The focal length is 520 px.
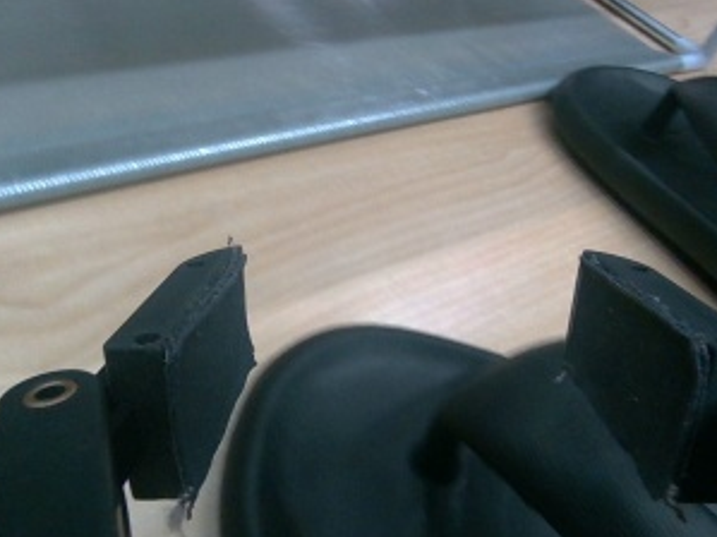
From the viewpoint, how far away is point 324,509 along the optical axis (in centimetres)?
13.9

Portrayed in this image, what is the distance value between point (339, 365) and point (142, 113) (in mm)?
161

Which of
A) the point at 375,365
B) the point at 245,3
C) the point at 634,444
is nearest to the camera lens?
the point at 634,444

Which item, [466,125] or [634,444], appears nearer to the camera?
[634,444]

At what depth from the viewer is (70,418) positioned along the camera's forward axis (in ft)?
0.20

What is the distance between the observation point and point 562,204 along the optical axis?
0.827 ft

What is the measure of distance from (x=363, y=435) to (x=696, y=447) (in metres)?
0.10

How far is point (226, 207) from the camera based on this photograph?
0.22 meters

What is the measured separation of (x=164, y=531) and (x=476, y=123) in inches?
9.46

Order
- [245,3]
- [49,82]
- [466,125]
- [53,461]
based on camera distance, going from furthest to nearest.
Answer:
[245,3] > [466,125] > [49,82] > [53,461]

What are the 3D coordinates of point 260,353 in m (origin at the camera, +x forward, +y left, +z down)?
(0.176, 0.033, 0.029)

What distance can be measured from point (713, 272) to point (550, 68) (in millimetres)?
168

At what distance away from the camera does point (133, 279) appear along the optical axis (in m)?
0.19

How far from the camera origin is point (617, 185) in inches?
10.01

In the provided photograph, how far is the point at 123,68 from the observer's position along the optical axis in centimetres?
26.1

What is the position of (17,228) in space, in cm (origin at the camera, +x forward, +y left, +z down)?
(19.3, 12.7, -1.5)

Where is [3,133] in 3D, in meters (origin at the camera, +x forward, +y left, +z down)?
(0.220, 0.151, -0.058)

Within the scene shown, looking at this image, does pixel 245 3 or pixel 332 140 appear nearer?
pixel 332 140

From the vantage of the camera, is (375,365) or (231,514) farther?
(375,365)

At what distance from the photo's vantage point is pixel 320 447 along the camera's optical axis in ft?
0.48

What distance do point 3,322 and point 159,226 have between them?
62mm

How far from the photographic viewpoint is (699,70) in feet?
1.22

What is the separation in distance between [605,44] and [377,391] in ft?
1.08
